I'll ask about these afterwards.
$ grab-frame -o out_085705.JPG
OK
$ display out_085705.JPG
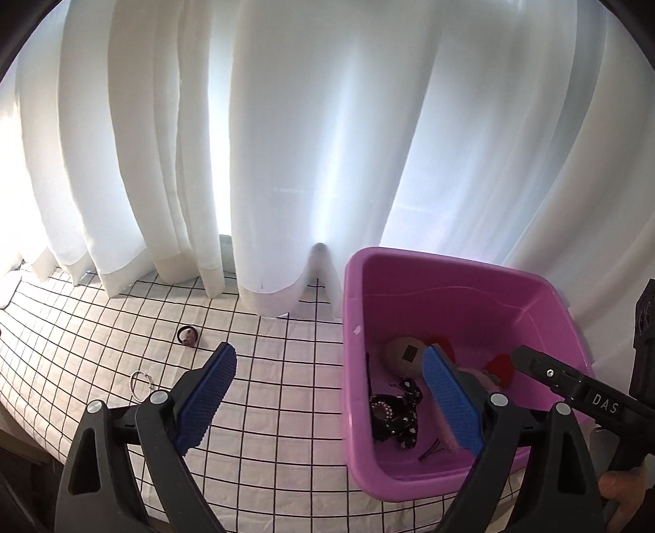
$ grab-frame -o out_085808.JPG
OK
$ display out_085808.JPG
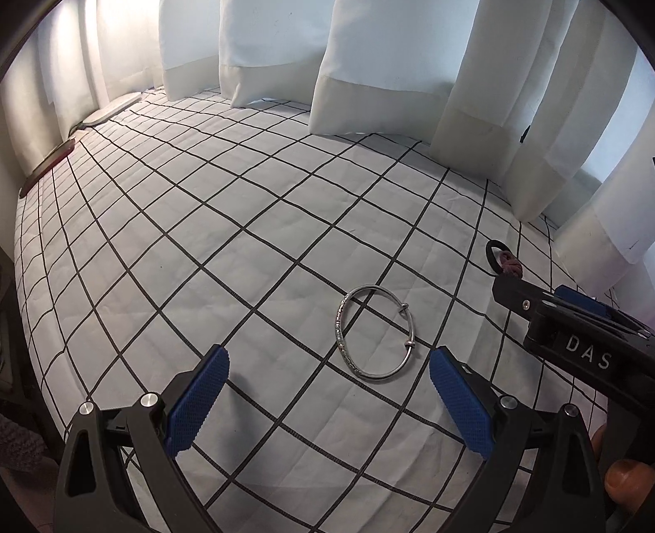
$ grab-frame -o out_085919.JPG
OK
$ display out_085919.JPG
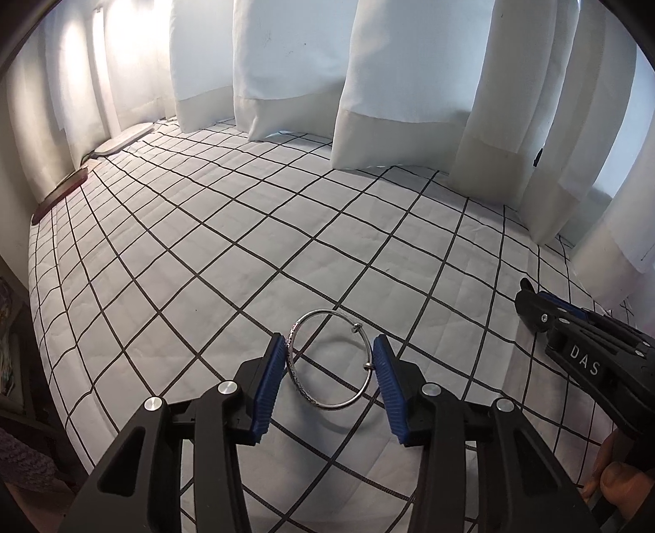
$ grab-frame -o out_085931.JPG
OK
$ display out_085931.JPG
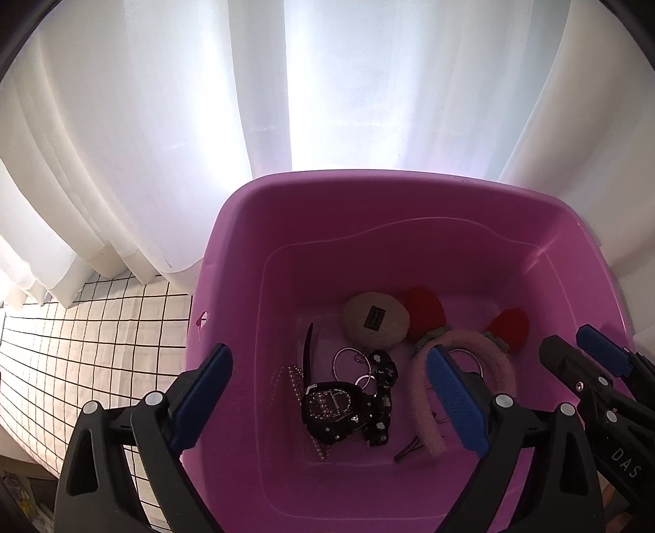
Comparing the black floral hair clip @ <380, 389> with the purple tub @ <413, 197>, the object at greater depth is the black floral hair clip.
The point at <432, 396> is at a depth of 25.5 centimetres.
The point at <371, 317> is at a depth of 27.0 centimetres.
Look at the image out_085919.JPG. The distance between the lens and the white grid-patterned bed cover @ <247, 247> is 18.7 centimetres.
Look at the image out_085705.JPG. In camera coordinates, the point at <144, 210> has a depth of 31.1 centimetres.
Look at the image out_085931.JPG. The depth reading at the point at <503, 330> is 26.0 centimetres.
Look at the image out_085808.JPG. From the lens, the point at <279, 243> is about 16.4 centimetres away.
